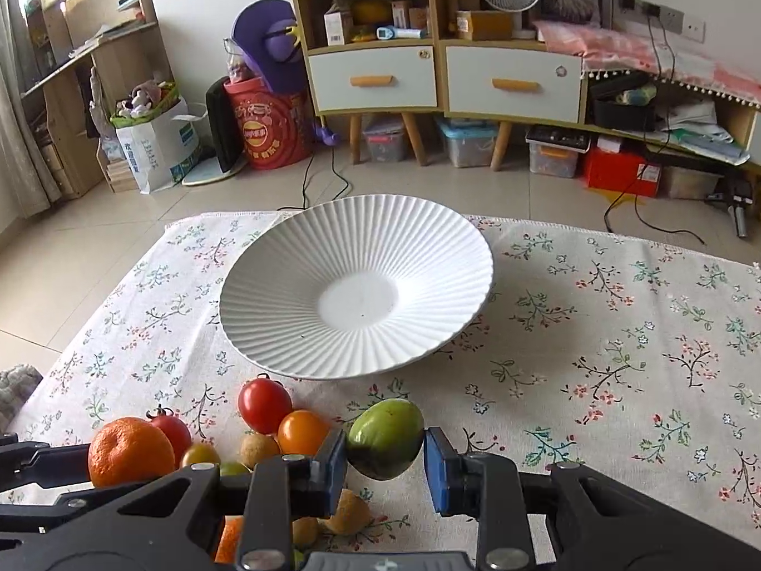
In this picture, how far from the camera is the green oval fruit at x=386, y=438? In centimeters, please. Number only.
14
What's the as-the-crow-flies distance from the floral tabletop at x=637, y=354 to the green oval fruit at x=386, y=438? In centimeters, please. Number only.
23
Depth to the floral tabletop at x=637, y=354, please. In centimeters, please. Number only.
27
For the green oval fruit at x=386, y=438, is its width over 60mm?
no
